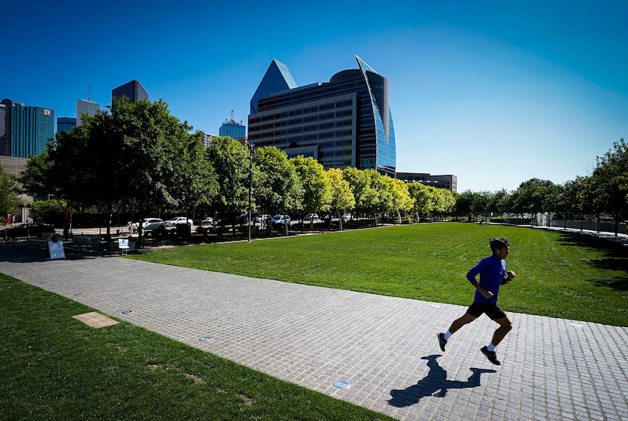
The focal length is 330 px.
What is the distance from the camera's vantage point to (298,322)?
7.79m

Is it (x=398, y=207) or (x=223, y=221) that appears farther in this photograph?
(x=398, y=207)

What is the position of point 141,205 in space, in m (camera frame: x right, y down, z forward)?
(-11.66, -0.33, 22.45)

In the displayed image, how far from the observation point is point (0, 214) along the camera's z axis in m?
39.2

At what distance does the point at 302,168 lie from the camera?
4128 centimetres

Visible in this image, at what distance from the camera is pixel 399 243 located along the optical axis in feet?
91.8

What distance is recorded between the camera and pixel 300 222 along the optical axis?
187 ft

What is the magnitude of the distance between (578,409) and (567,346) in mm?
2522

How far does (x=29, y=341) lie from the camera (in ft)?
20.2

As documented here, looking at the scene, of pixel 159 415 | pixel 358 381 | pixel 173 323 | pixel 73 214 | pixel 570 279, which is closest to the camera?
pixel 159 415

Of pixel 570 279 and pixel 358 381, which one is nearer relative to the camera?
pixel 358 381

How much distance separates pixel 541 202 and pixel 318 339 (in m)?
73.8

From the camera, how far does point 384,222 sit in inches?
3034

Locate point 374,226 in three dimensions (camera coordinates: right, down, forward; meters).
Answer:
(10.99, 2.97, 60.78)

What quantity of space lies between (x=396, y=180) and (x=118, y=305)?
69319 millimetres

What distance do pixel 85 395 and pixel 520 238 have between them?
39941mm

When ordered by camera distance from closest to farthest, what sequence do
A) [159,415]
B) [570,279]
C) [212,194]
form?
[159,415] < [570,279] < [212,194]

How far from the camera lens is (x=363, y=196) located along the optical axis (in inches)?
2062

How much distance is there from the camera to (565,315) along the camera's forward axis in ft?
27.5

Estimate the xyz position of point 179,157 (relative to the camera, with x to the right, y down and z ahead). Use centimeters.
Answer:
(-904, -354, 2239)

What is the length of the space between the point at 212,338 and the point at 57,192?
30.3m

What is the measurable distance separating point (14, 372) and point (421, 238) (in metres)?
31.8

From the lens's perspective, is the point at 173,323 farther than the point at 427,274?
No
